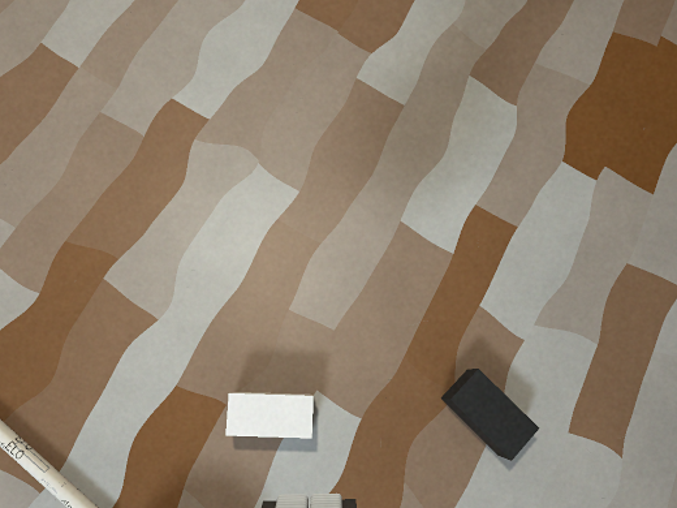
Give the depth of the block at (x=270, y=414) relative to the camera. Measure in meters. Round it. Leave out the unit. 0.31
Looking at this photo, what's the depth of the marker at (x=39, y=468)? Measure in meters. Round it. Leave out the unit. 0.31
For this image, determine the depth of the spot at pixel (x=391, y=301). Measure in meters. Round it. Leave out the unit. 0.37
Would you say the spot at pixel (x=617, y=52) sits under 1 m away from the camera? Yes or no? yes
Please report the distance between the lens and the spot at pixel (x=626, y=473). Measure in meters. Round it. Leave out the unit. 0.35
